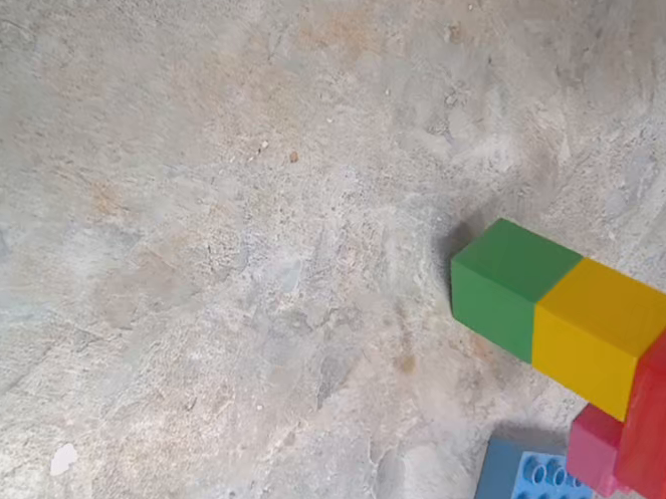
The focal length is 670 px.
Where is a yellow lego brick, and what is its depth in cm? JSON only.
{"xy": [603, 314], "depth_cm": 23.8}
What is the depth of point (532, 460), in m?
0.306
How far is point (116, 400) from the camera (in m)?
0.205
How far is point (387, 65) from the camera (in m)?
0.243
